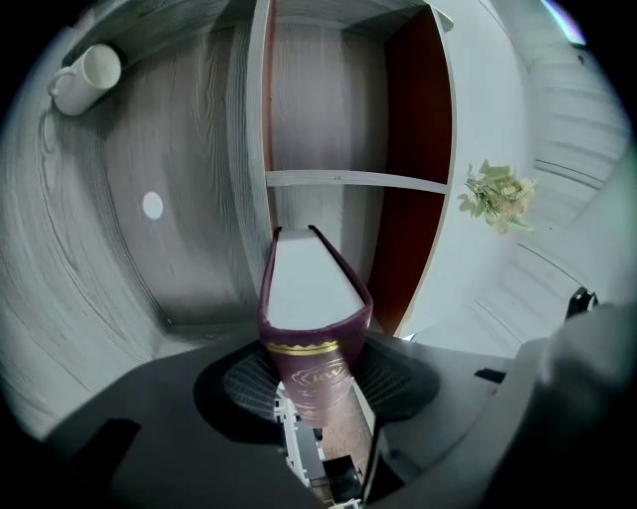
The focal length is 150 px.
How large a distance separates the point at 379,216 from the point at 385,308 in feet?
0.624

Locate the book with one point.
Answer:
(311, 293)

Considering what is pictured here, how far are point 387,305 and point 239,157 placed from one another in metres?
0.368

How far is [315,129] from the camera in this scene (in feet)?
0.635

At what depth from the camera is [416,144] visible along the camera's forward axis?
167 mm

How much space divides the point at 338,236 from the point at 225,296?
26.7 cm

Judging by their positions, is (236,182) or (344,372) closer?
(344,372)

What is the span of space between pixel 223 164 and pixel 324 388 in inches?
11.24

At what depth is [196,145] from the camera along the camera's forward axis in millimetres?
160

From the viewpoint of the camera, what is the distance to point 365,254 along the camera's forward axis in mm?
310

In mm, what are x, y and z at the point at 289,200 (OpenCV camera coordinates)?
(-47, -85, 227)

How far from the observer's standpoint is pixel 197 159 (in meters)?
0.170

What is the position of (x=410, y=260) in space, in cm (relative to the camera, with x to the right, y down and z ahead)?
(14.7, 1.1, 22.0)

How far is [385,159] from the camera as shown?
233 mm

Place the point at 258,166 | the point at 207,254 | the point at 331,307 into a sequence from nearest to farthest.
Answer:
the point at 331,307 → the point at 258,166 → the point at 207,254

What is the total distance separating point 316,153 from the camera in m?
0.210

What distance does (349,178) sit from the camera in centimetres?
12.1

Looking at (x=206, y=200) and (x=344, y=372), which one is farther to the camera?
(x=206, y=200)
